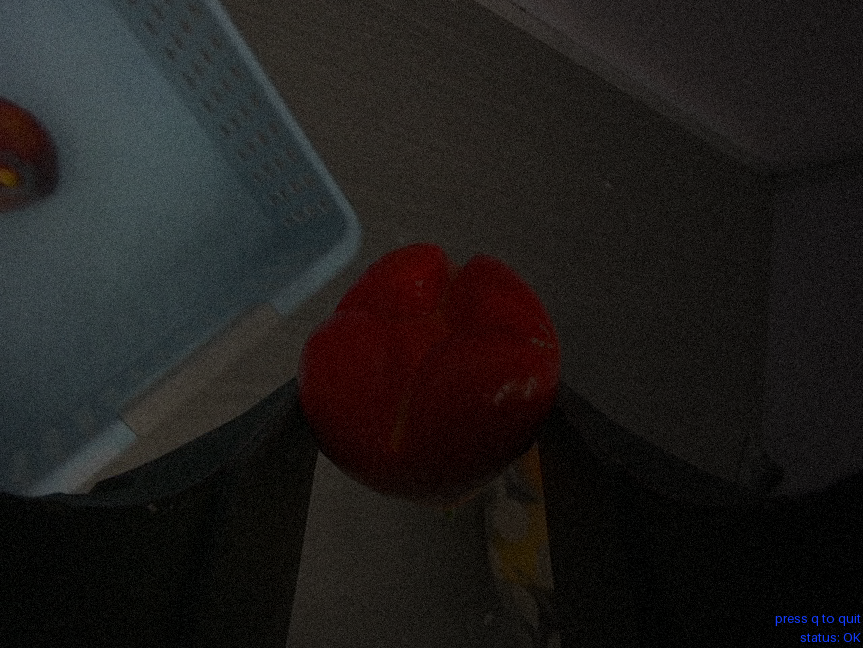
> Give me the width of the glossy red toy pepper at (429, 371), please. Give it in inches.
2.2
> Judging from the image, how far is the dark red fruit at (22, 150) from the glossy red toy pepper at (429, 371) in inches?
9.0
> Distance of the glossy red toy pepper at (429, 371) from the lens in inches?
4.3
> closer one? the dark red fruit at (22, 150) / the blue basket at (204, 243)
dark red fruit
